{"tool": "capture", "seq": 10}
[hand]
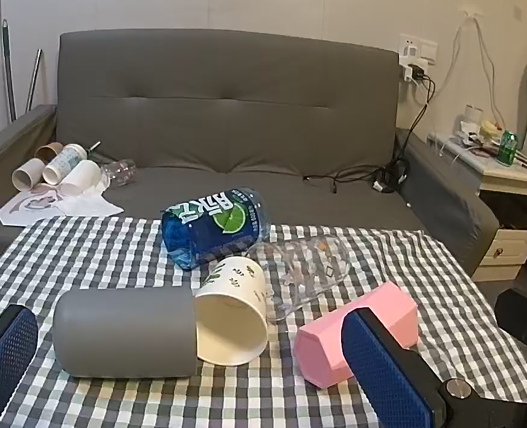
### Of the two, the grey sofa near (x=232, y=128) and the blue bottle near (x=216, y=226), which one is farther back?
grey sofa

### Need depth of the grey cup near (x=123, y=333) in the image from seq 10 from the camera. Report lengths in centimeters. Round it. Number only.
23

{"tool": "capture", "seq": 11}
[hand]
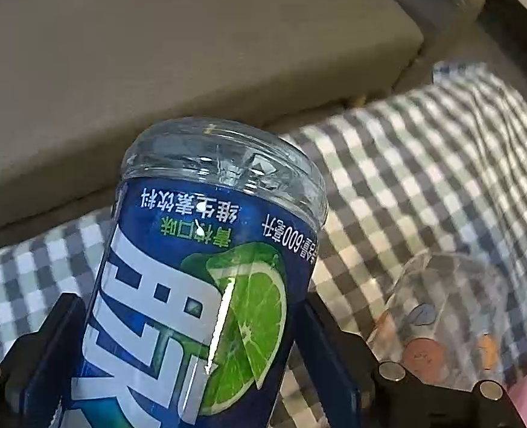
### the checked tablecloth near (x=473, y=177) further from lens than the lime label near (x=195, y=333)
Yes.

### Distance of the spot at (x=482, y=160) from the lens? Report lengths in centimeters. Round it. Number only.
22

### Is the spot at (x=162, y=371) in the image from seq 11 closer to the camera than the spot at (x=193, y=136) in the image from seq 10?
Yes.

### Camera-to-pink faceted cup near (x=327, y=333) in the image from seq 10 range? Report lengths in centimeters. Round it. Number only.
27

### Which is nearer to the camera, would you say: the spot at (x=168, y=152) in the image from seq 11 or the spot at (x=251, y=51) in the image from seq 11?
spot at (x=168, y=152) in the image from seq 11

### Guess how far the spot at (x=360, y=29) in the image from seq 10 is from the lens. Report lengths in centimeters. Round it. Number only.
117

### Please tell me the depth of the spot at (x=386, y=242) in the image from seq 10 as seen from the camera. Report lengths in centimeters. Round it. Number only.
49

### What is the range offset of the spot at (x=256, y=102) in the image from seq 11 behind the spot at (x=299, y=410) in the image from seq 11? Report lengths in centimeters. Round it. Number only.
37

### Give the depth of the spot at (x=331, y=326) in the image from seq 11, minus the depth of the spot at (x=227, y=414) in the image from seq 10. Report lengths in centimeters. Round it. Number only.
-15

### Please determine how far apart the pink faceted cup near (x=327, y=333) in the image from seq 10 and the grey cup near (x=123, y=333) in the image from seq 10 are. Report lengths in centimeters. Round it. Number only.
15

